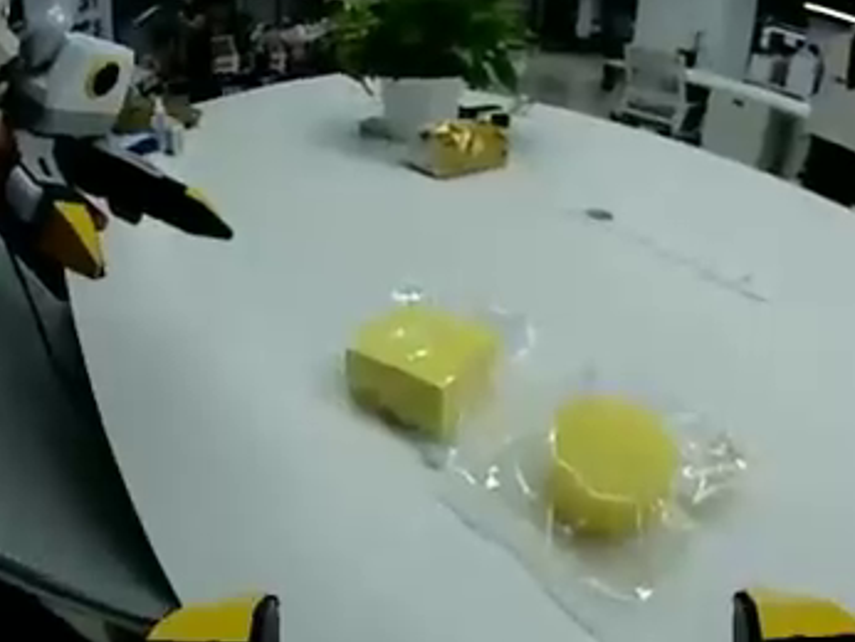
> To approach the potted plant from the side away from the round yellow silicone block located at (x=611, y=472), do I come in from the left or right, in the camera view?
left
> After rotating the image 180 degrees, is the round yellow silicone block located at (x=611, y=472) on the right or left of the potted plant?
left
> If the arm drove the camera straight at either of the potted plant or the round yellow silicone block located at (x=611, y=472) at the same speed, which would leave less time to stop before impact?
the round yellow silicone block
> A gripper starting at the camera moves straight at a fixed speed. Which of the round yellow silicone block located at (x=611, y=472) or the potted plant takes less time to reach?
the round yellow silicone block
